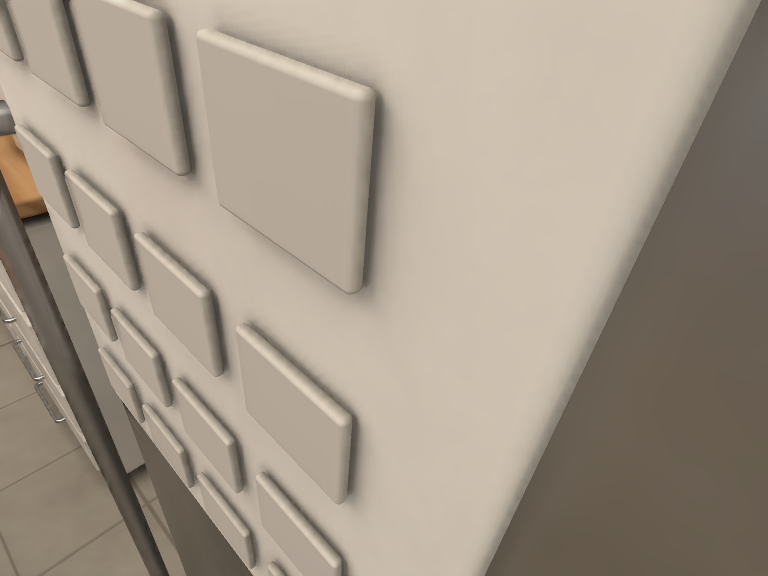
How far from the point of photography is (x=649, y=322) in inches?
3.45

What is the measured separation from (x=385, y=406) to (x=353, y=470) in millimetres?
42

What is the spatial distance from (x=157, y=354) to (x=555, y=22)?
0.874 ft

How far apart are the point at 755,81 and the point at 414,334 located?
2.79 inches

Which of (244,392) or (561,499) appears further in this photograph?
(244,392)

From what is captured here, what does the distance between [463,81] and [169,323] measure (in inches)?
7.27

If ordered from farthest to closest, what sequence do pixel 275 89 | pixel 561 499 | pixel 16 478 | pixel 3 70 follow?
pixel 16 478
pixel 3 70
pixel 561 499
pixel 275 89

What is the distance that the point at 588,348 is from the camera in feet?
0.280

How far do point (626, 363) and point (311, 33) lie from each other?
0.287 ft

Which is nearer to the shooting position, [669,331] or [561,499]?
[669,331]

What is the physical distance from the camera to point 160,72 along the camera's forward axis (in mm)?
130

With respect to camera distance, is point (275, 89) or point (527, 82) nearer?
point (527, 82)

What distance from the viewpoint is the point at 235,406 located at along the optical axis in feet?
0.713

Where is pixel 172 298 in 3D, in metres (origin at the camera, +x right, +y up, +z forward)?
(-0.086, -0.004, 0.199)

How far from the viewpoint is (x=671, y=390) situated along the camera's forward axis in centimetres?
9.0

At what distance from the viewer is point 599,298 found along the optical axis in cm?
7.5

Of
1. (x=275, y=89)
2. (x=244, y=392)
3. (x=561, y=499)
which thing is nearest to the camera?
(x=275, y=89)

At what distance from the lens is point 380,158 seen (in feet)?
0.305

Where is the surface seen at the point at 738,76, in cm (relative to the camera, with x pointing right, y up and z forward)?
(4.8, 2.8, 6.5)

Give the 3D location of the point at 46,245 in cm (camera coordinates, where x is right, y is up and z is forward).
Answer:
(-64.0, 8.1, 92.6)

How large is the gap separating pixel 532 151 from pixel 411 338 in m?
0.051

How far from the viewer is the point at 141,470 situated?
140.9 cm

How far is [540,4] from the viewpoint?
0.204ft
